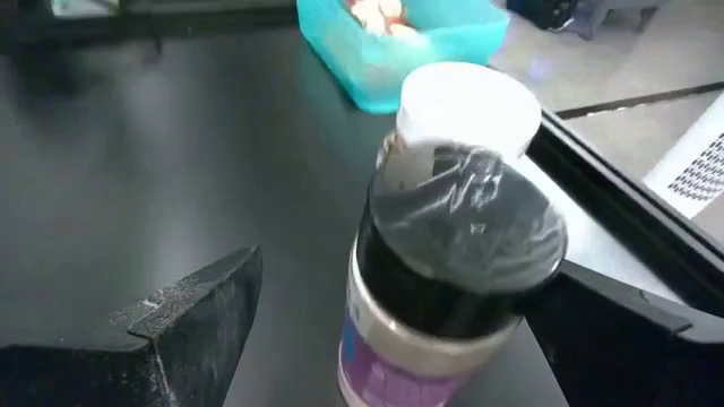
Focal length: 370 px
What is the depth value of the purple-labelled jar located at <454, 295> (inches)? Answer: Approximately 2.7 in
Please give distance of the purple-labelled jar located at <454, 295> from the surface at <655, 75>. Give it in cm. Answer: Approximately 302.5 cm
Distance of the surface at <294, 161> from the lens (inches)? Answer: Approximately 9.8 in
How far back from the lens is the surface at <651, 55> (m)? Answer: Approximately 2.501 m
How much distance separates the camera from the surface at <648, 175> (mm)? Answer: Approximately 1121 mm
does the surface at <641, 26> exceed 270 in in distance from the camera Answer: No
